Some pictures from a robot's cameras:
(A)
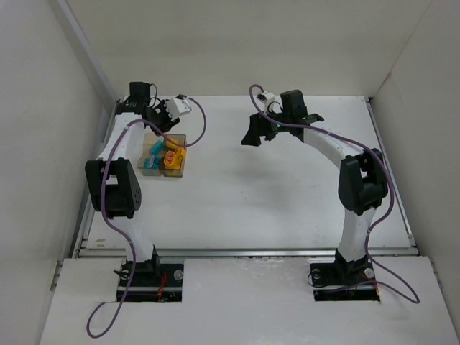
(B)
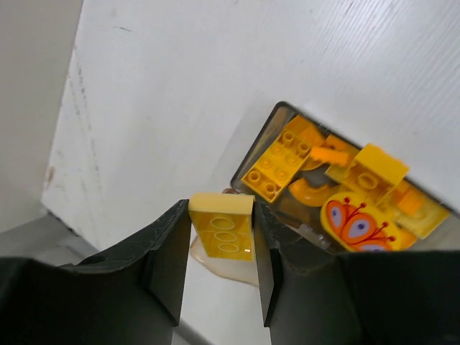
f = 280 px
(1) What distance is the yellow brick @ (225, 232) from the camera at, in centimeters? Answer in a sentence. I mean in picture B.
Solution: The camera is separated from the yellow brick @ (225, 232) by 15.0 cm.
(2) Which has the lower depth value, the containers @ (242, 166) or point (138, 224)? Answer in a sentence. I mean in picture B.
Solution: Comparing the containers @ (242, 166) and point (138, 224), the smaller distance from the camera belongs to the containers @ (242, 166).
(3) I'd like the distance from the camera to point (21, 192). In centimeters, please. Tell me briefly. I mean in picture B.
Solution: From the lens, point (21, 192) is about 39.8 cm away.
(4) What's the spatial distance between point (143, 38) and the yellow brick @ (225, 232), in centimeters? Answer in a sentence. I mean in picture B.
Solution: The yellow brick @ (225, 232) lies at a distance from point (143, 38) of about 25.2 cm.
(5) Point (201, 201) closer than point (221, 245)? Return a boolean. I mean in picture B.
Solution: True
